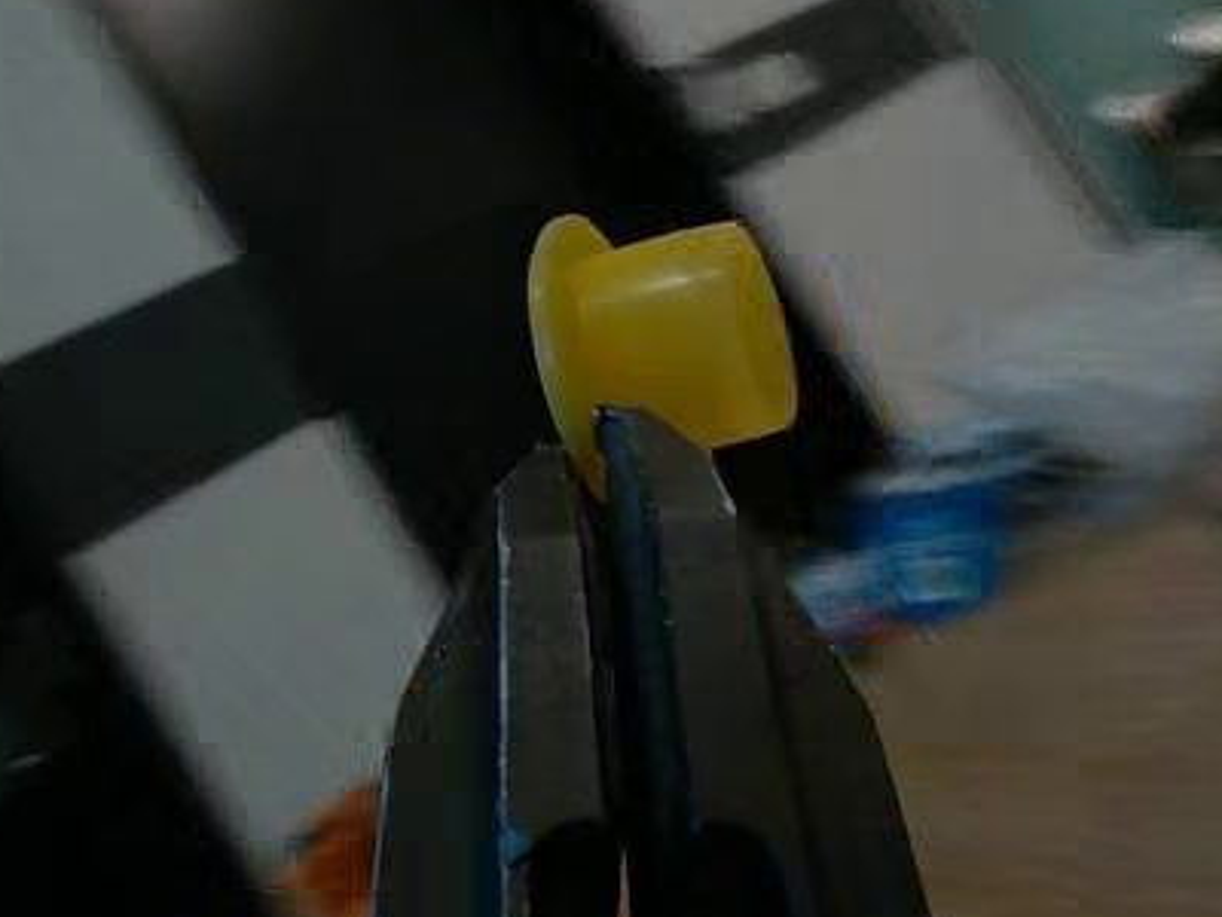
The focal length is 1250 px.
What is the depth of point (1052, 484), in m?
0.665
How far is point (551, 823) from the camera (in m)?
0.067
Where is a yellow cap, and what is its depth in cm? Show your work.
Location: (664, 325)
Endpoints: (539, 368), (770, 289)
Size in the image = √((770 - 539)² + (368 - 289)²) = 244 px
True size ≈ 2.4 cm
Depth = focal length × true size / size in the image = 1250 × 2.4 / 244 = 12.3 cm
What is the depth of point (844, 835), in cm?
6.8
